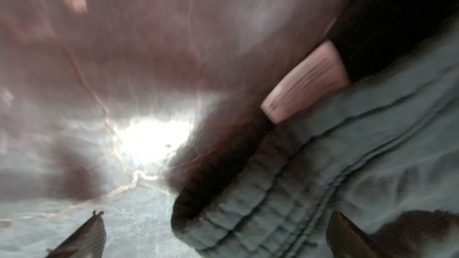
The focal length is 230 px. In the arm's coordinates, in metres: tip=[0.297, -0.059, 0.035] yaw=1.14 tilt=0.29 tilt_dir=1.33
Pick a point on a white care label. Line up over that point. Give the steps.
White care label: pixel (318, 76)
Spot straight below the gripper: (200, 183)
Error right in the image ≈ 0.053 m
Error up in the image ≈ 0.052 m
Image right, in the arm's axes = (cos(yaw), sin(yaw)) = (cos(1.14), sin(1.14)) = (0.418, 0.909)
Image up, in the arm's axes = (-sin(yaw), cos(yaw)) = (-0.909, 0.418)
Move = error right × image right + error up × image up = 0.053 × (0.418, 0.909) + 0.052 × (-0.909, 0.418) = (-0.025, 0.070) m
New position = tip + move = (0.297, -0.059) + (-0.025, 0.070) = (0.272, 0.011) m
Length of the move = √((-0.025)² + 0.070²) = 0.074 m
Already lined up (within 0.02 m)? 0.074 ≥ 0.02, so no
